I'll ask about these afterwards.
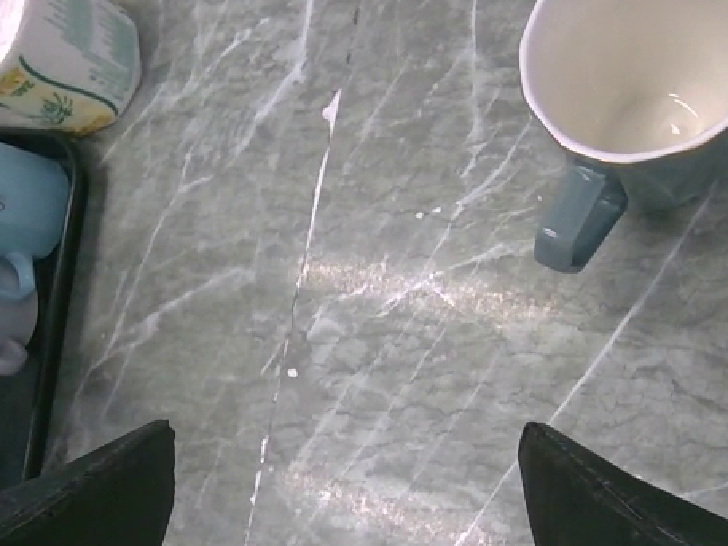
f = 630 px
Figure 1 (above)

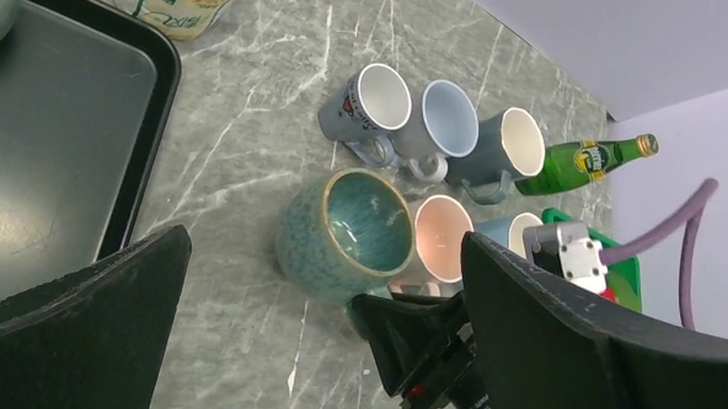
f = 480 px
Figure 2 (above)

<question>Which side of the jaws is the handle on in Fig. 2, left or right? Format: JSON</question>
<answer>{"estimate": "right"}</answer>
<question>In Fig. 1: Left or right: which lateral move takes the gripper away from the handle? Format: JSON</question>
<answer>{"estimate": "left"}</answer>
